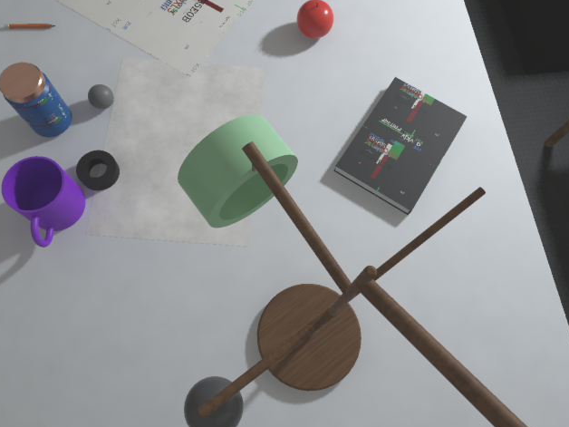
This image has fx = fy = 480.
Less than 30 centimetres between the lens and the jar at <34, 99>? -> No
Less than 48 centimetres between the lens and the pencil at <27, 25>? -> No
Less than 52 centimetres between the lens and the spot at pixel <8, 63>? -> No
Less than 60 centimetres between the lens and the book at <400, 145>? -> No
